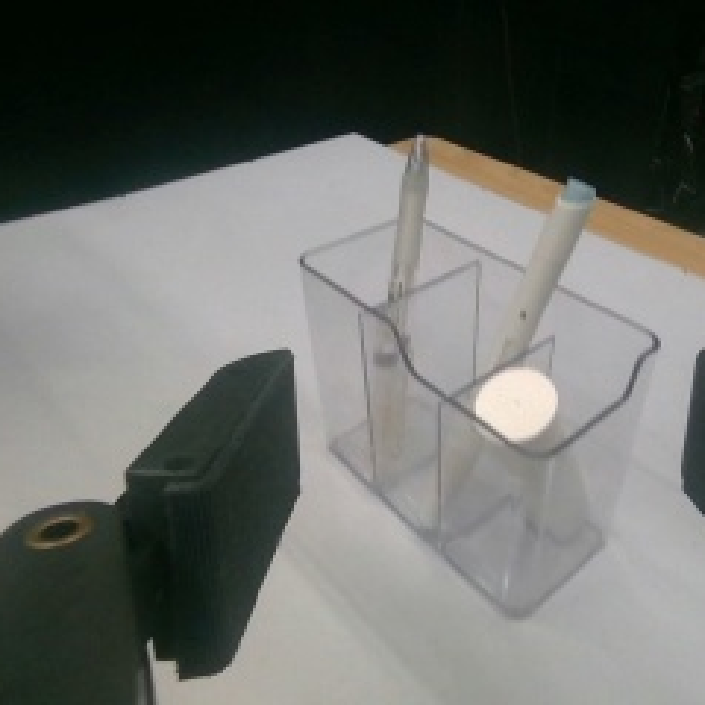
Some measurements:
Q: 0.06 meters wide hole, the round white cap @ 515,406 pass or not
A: yes
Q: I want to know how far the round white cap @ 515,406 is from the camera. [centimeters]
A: It's about 20.2 centimeters away.
